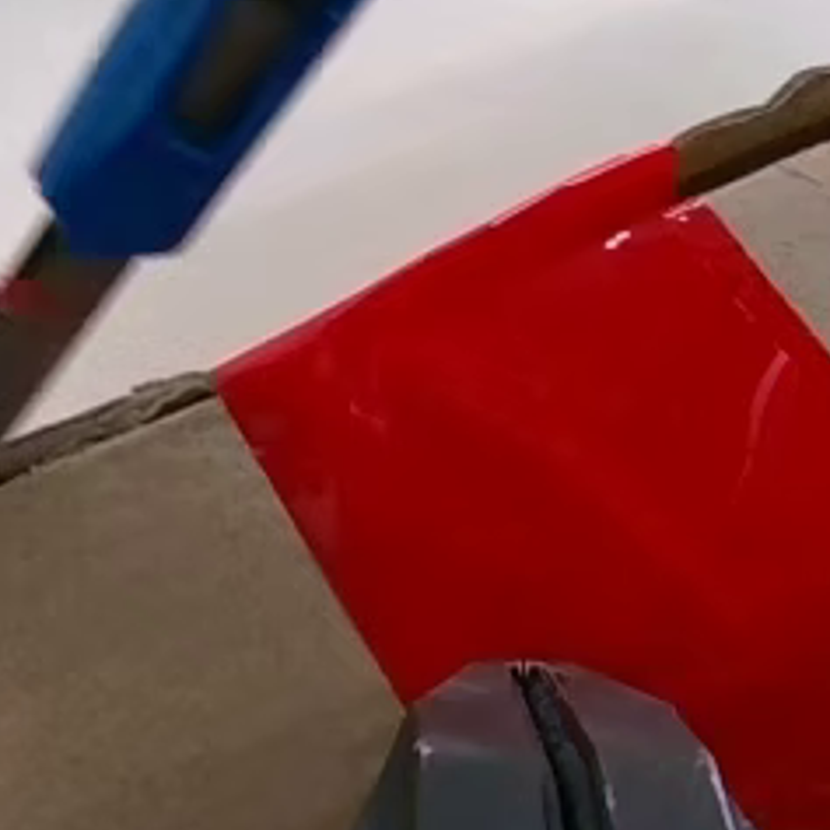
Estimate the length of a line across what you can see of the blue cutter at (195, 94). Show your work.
True span ~ 1.3 cm
Endpoints: (112, 29), (258, 144)
Span in pixels = sqrt((258 - 112)**2 + (144 - 29)**2) = 186 px
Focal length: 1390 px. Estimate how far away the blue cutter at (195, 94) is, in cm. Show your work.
Distance = focal length * true span / span in pixels = 1390 * 1.3 / 186 = 9.7 cm
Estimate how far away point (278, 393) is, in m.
0.119
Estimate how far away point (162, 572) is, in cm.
11.0
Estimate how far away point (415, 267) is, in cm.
12.7
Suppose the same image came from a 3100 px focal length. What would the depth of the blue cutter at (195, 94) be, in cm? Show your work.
Distance = focal length * true span / span in pixels = 3100 * 1.3 / 186 = 21.7 cm
